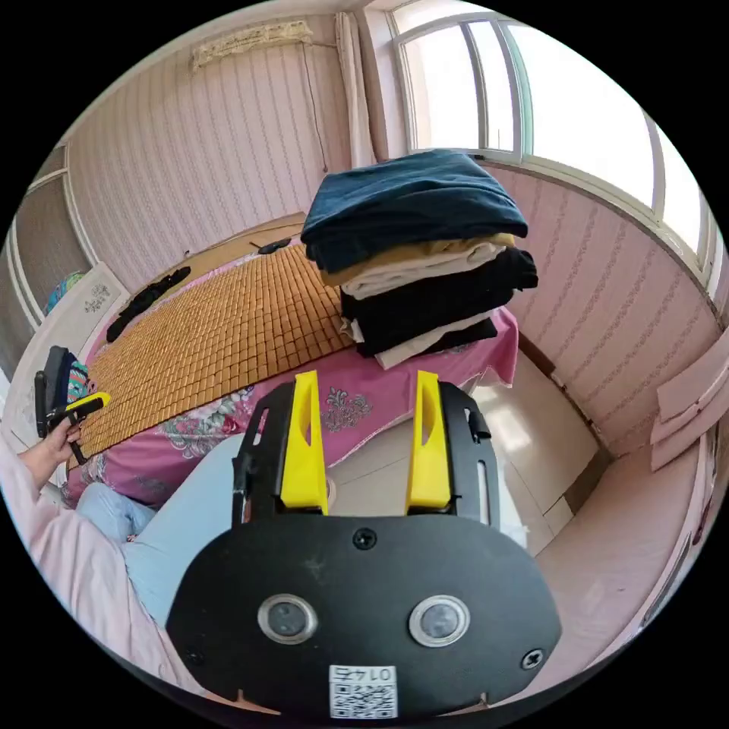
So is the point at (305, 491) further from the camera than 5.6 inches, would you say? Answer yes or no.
no
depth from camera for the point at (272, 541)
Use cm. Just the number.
4.1
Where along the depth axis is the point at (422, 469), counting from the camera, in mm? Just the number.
66
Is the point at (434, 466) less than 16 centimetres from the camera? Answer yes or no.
yes
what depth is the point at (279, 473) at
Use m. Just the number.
0.064
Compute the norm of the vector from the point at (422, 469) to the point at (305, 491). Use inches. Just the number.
1.5
